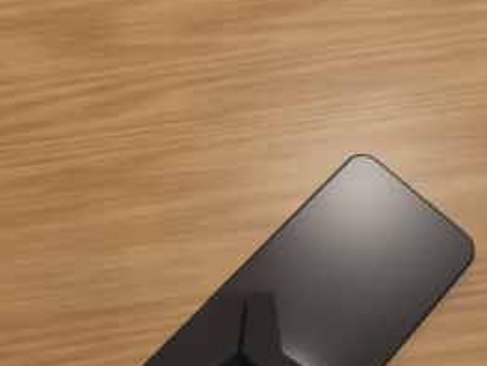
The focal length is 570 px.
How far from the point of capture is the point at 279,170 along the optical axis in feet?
0.934

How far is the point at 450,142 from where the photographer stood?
0.285 meters

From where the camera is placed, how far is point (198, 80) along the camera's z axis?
306 millimetres

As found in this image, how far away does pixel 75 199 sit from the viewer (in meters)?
0.286

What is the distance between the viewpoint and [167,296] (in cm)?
26.6

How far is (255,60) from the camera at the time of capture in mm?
309

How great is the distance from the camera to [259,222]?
0.276 metres
